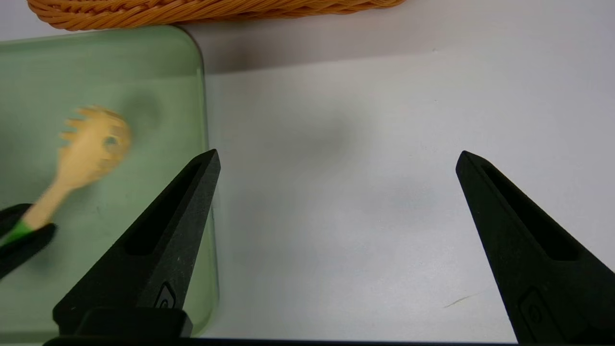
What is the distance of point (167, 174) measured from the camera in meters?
0.273

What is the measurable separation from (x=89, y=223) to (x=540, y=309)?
326 mm

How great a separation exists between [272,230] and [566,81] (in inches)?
10.65

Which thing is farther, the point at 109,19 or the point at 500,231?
the point at 109,19

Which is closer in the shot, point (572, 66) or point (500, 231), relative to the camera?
point (500, 231)

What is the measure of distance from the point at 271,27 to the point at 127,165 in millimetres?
176

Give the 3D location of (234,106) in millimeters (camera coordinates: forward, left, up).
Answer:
(271, 66, 59)

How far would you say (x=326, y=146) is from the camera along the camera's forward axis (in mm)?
265

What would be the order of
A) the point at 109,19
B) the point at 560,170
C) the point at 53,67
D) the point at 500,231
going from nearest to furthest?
the point at 500,231
the point at 109,19
the point at 560,170
the point at 53,67

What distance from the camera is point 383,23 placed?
26.2 cm

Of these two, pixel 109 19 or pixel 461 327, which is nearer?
pixel 109 19

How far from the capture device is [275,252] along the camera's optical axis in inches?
10.52

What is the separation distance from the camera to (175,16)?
0.190 m

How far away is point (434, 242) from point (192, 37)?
0.894 feet

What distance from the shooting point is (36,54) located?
282 millimetres

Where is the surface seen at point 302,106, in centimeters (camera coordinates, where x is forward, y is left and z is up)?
(26.7, 0.7, 5.9)

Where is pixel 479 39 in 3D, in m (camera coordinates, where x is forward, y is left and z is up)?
(0.256, -0.140, 0.112)

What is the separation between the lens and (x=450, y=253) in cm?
25.6

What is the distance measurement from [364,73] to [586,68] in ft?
0.582

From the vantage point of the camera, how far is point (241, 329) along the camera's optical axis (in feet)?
0.883

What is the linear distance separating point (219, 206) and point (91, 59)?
0.583 feet

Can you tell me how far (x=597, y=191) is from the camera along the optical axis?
247mm

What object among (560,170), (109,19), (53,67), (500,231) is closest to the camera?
(500,231)
